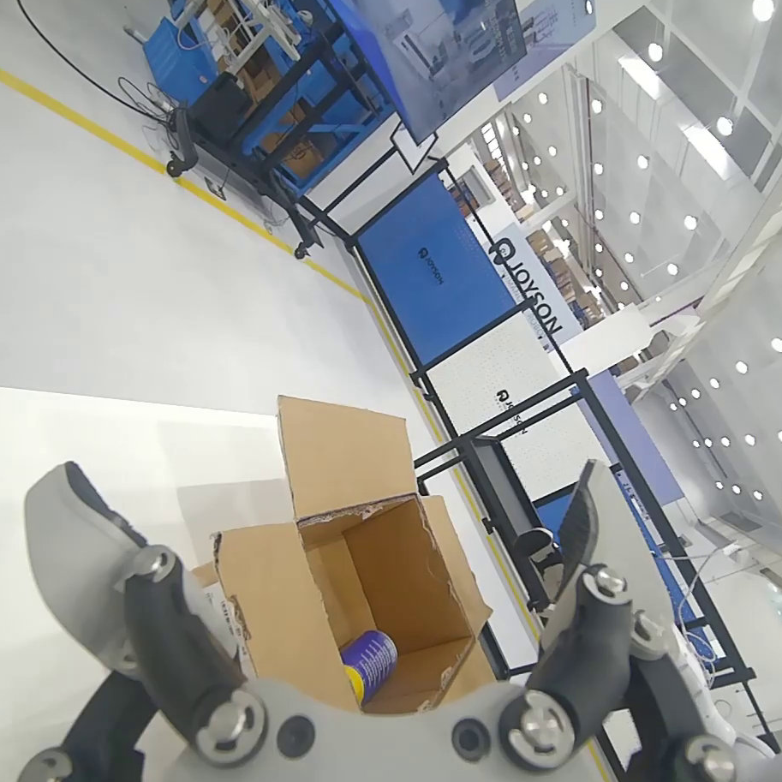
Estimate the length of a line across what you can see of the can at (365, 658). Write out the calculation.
Actual size: about 6.1 cm
Edge pixels: (353, 641), (382, 681)
Apparent size = sqrt((382 - 353)^2 + (681 - 641)^2) = 49 px
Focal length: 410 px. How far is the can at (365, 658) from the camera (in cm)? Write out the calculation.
Depth = focal length * actual size / apparent size = 410 * 6.1 / 49 = 51.0 cm
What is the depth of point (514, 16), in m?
2.171
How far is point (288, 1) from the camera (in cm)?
232.5
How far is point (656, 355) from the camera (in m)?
5.159
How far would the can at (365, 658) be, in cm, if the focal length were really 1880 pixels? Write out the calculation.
Depth = focal length * actual size / apparent size = 1880 * 6.1 / 49 = 234.0 cm
